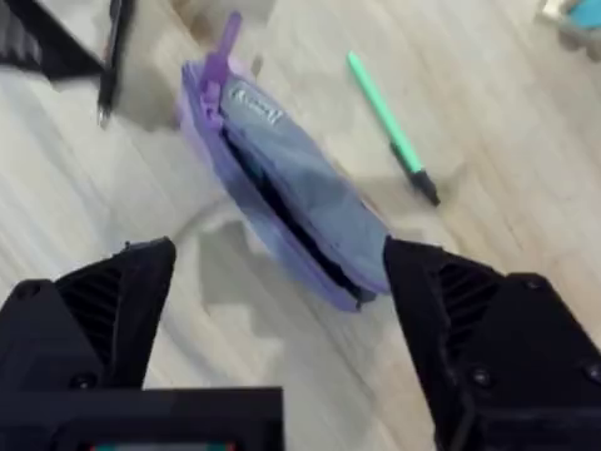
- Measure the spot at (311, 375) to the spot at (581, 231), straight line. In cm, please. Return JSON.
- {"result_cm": 26.3}
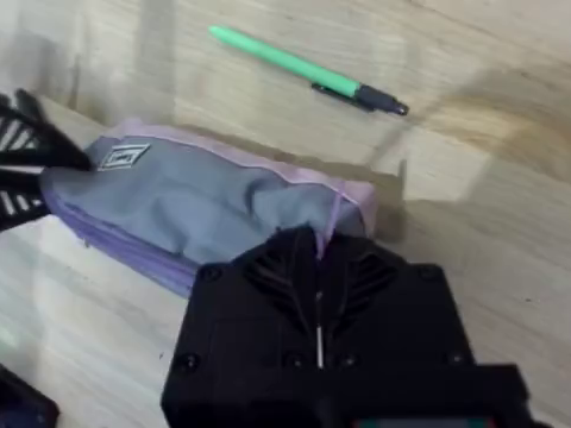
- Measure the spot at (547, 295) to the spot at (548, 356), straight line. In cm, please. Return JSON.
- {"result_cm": 3.9}
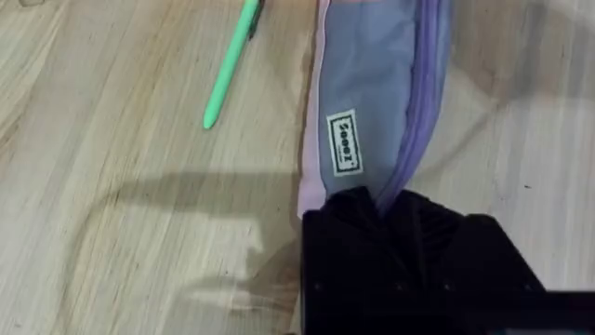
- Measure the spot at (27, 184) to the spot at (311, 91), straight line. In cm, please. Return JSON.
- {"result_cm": 21.1}
